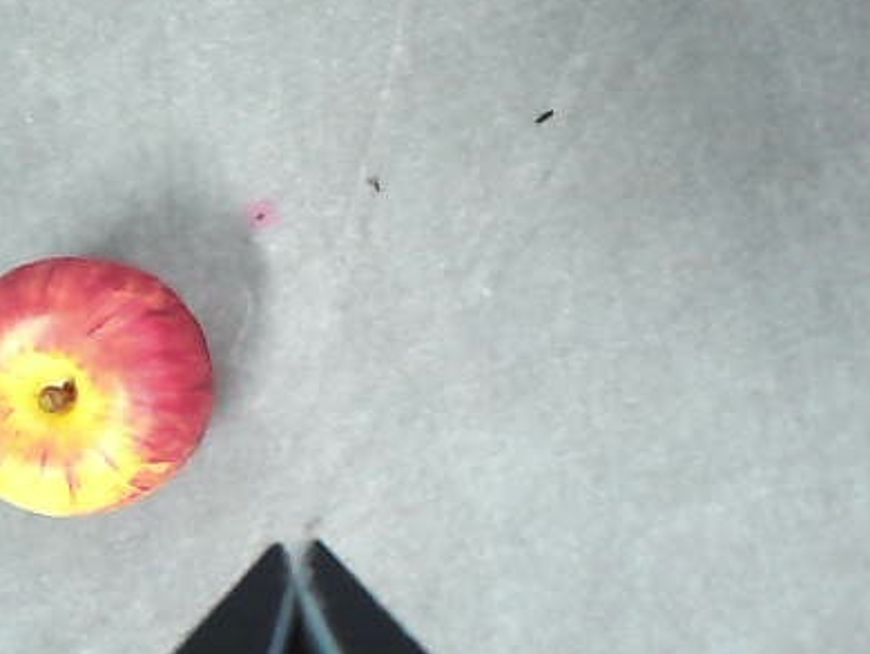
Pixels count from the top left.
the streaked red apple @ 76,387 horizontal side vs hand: left
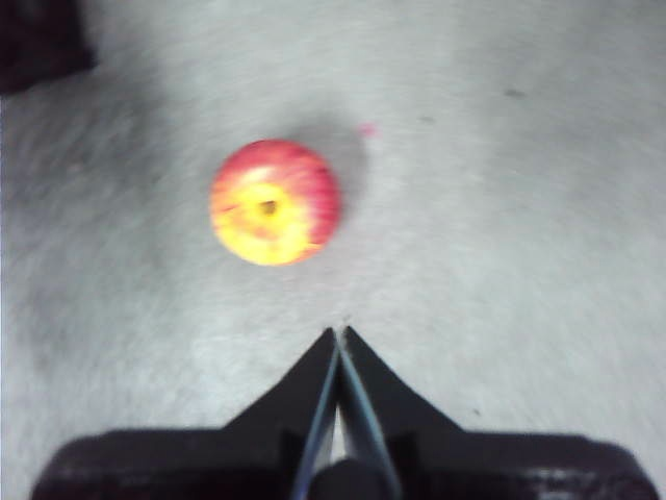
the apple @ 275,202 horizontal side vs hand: left
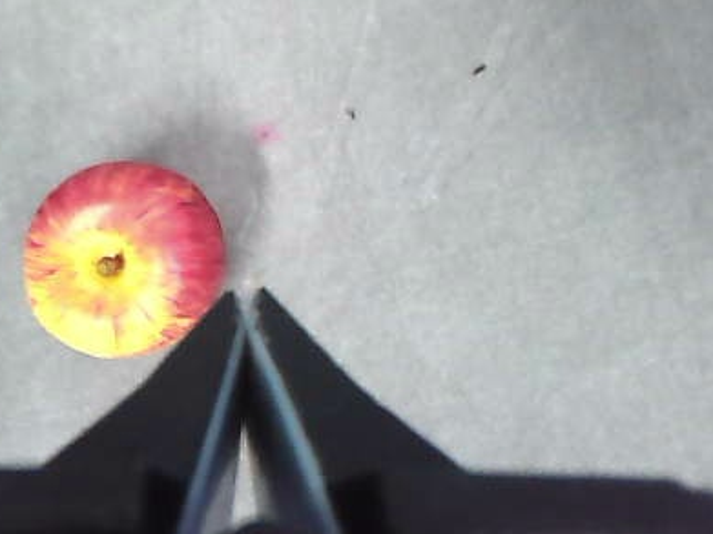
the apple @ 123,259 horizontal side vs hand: left
